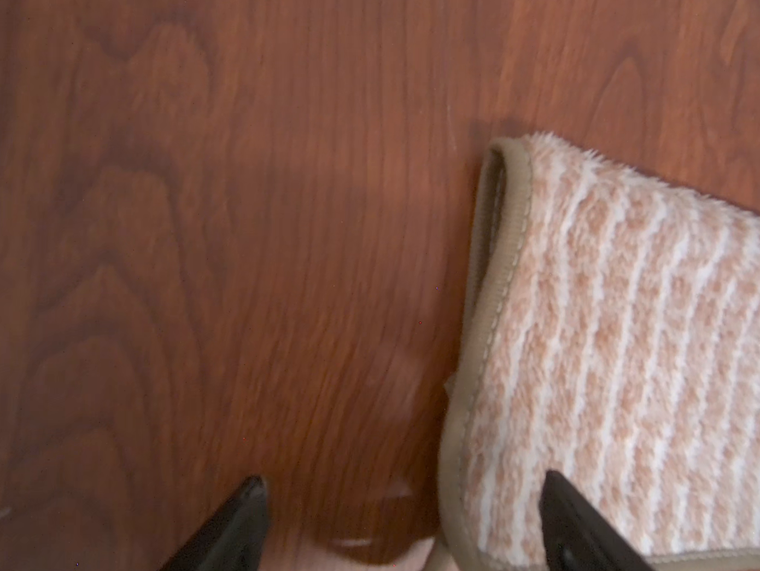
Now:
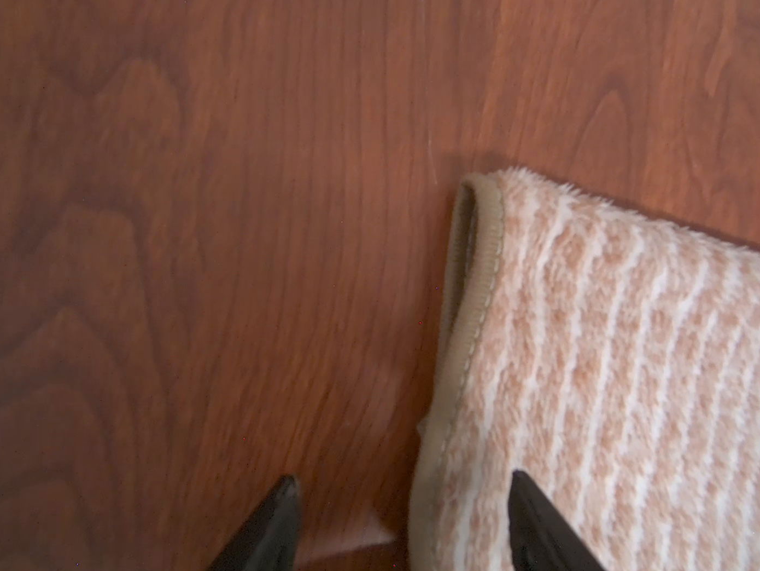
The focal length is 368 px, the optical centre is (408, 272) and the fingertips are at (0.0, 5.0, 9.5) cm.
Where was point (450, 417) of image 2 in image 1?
[478, 373]
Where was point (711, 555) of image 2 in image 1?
[727, 519]
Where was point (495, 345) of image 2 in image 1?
[521, 305]
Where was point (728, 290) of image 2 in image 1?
[747, 258]
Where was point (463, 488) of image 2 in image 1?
[489, 442]
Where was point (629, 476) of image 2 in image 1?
[648, 439]
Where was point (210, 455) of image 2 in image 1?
[241, 408]
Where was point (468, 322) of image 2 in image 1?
[496, 280]
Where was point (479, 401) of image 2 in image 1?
[505, 359]
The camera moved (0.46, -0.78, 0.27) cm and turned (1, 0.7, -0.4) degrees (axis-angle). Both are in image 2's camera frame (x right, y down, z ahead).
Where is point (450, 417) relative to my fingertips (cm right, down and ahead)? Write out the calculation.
Same point in image 1: (478, 373)
Lens distortion: small, but non-square pixels can throw off triangulation
Depth ≈ 9.6 cm
Right of the camera ≈ 1.1 cm
Down from the camera ≈ 3.5 cm
From the fingertips = (right, down, depth) − fingertips = (1.1, 3.5, 9.6) − (0.0, 5.0, 9.5) = (1.1, -1.5, 0.1) cm
Between the fingers? maybe
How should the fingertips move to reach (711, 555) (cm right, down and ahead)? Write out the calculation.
Same point in image 1: (727, 519)
Lens distortion: small
With the camera's turn undone = (727, 519) rotated by (-1, -0.7, 0.4) degrees = (721, 528)
Parallax in y = 528 − 555 = -27 px
Pixels from centre = 528 − 272 = 256 px
Depth = (focal length × move down − pixels from centre × move ahead) / parallax = (368 × (-0.78) − 256 × 0.27) / (-27) = (-287.04 − 69.12) / (-27) = -356.16 / (-27) = 13.2 cm
Right of the camera ≈ 11.0 cm
Down from the camera ≈ 9.5 cm
From the fingertips = (right, down, depth) − fingertips = (11.0, 9.5, 13.2) − (0.0, 5.0, 9.5) = (11.0, 4.5, 3.7) cm
Between the fingers? no
